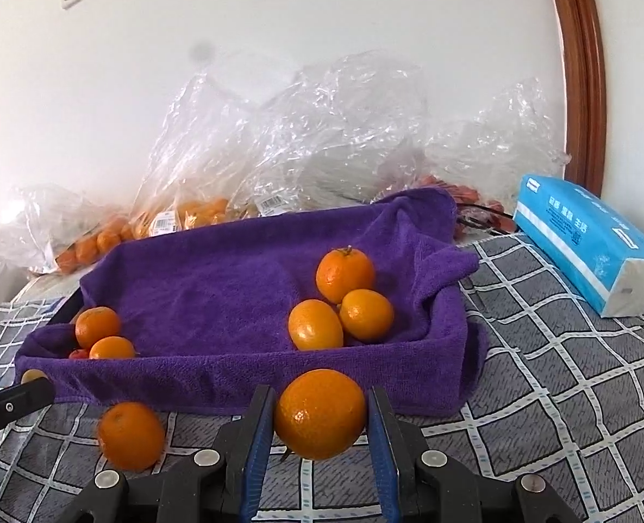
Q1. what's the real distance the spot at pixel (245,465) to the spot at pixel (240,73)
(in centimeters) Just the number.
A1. 49.0

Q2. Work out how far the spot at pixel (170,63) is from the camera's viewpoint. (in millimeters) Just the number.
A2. 410

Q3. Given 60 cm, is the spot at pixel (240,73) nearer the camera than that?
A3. yes

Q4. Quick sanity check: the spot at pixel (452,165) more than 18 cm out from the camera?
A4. yes

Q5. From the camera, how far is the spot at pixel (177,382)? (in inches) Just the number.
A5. 6.5

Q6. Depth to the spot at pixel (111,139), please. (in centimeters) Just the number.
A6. 45.8

